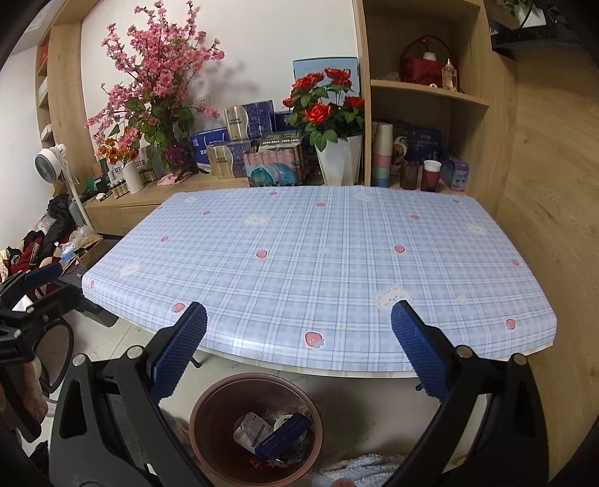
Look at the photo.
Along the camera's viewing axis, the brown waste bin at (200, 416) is 34 centimetres out.
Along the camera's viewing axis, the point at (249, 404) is 49 centimetres out.
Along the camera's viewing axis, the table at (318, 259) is 47 centimetres out.
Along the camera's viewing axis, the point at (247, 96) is 96 centimetres out.
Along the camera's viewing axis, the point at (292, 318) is 35 centimetres out.
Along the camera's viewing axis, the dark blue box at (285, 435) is 33 centimetres out.
